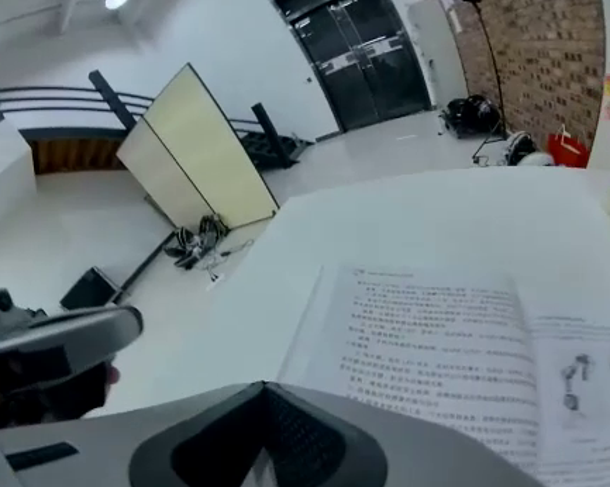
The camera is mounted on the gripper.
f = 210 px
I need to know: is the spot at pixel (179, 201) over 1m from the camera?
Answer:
yes
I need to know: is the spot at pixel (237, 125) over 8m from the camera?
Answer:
no
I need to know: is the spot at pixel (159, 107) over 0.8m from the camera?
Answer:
yes
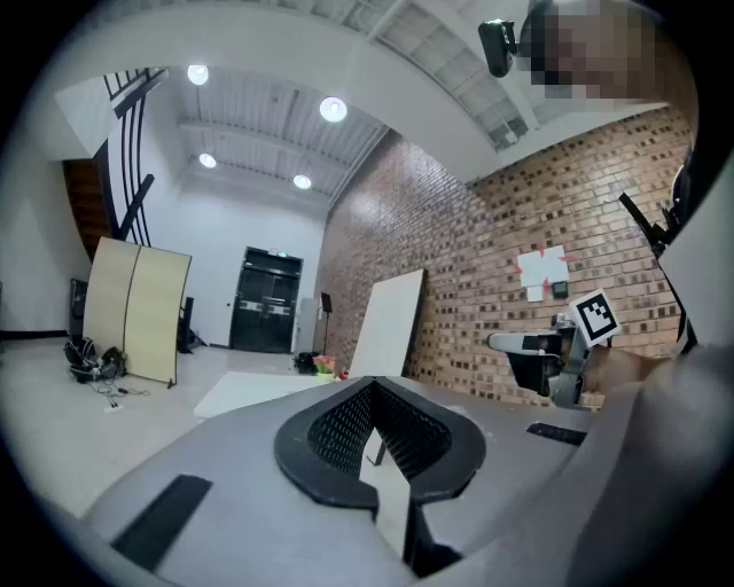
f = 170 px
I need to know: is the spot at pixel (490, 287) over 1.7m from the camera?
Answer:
no
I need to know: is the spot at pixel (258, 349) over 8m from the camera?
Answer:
no
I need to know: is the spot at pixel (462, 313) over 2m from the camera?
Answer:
no
